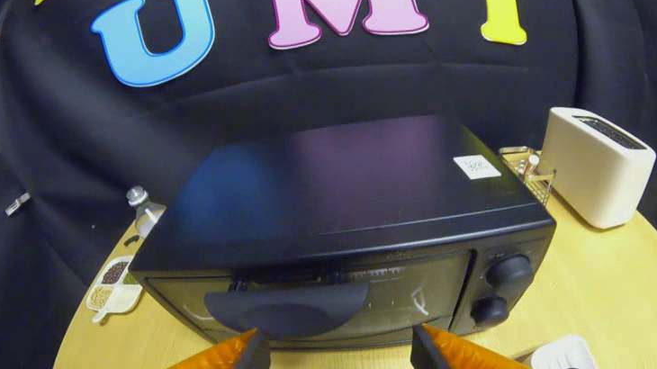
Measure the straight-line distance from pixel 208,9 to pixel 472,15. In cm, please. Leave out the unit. 62.5
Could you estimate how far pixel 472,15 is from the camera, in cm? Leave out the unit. 55.7
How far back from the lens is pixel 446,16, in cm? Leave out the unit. 56.1
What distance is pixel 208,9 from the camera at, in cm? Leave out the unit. 52.1
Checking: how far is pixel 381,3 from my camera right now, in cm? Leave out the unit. 54.5
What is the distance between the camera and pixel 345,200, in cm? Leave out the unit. 19.4
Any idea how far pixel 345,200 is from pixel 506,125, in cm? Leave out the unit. 74.3
